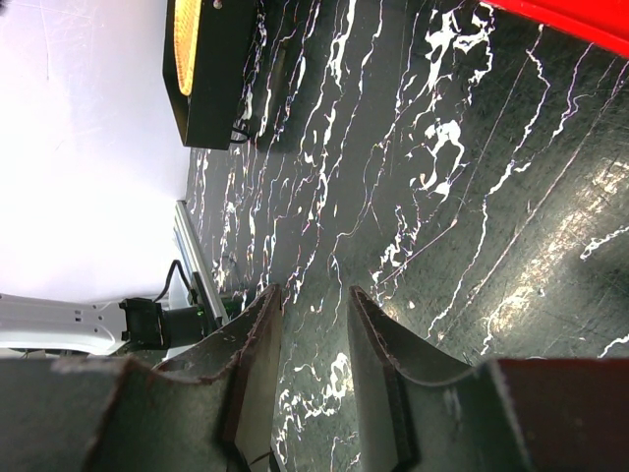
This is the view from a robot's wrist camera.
Q1. Which has the larger depth value, the spot at column 155, row 32 or the spot at column 445, row 447?
A1. The spot at column 155, row 32

Q2. Depth of the spot at column 20, row 308 from the viewer?
A2. Approx. 44.3 cm

Q3. For the spot at column 320, row 454 and the spot at column 578, row 49, whose distance to the camera is larger?
A3. The spot at column 320, row 454

Q4. Where along the depth axis is the spot at column 537, row 285, counting from the camera?
A4. Approx. 17.0 cm

